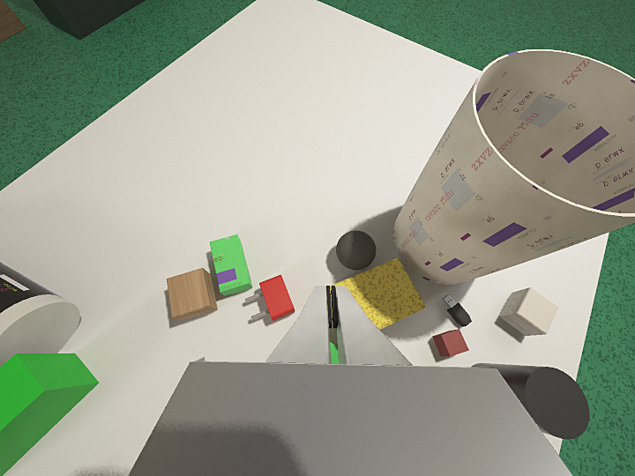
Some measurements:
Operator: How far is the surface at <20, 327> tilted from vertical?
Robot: 0 deg
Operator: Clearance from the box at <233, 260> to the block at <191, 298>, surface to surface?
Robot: 0.4 in
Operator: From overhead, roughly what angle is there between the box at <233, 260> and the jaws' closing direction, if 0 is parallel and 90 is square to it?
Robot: 70 deg
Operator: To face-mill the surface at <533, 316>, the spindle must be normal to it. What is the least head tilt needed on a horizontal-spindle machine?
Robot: 90 deg
